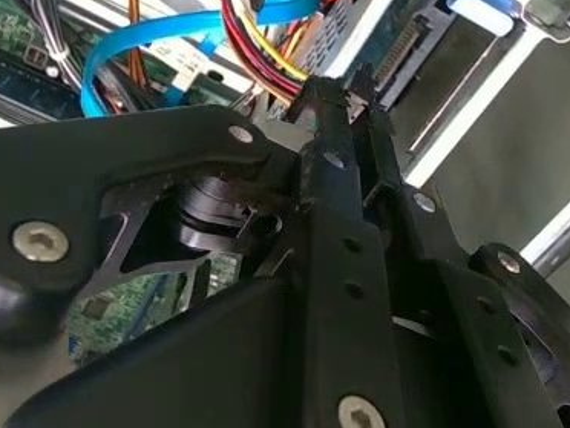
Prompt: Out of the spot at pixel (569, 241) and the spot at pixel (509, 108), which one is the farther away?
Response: the spot at pixel (509, 108)

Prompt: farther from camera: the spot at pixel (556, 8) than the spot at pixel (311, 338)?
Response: yes

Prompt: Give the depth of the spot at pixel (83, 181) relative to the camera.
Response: 0.082 meters

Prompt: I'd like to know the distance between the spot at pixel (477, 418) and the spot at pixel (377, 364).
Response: 0.016 meters

